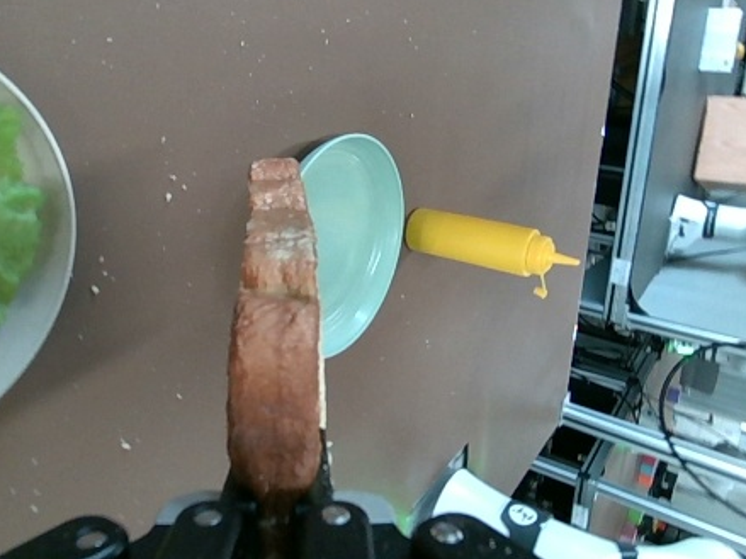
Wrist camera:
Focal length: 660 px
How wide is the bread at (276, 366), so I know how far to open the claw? Looks like 1.8 centimeters.
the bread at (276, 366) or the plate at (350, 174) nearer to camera The bread is closest.
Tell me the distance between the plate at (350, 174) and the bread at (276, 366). Straight line: 46.9 centimeters.
